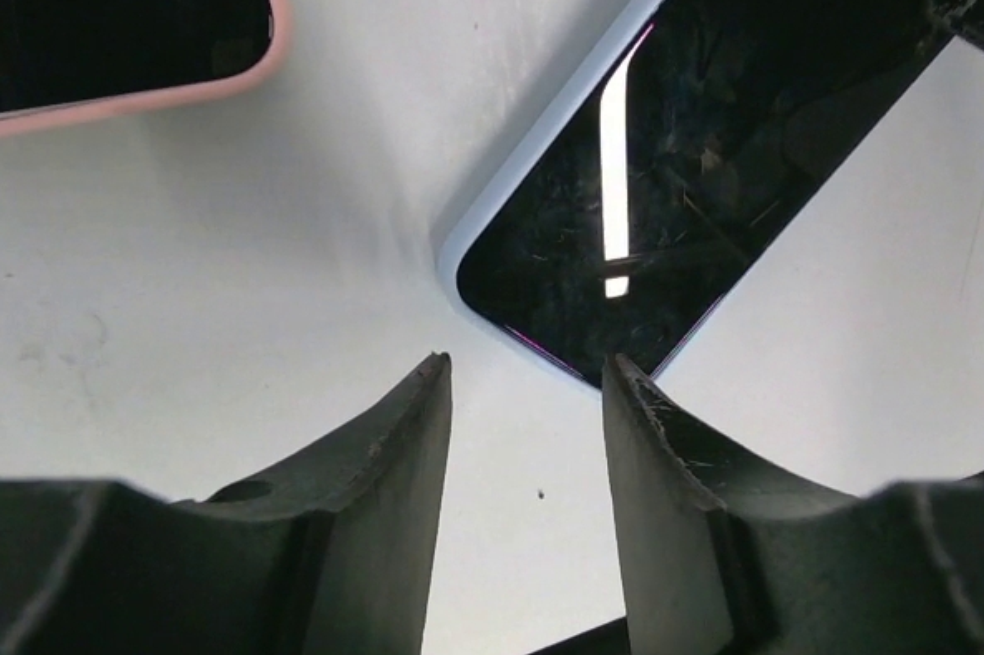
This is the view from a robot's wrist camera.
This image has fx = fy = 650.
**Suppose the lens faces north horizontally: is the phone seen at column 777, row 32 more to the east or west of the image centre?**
east

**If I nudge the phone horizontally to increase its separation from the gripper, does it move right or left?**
right

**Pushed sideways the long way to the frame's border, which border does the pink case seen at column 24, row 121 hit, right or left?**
right

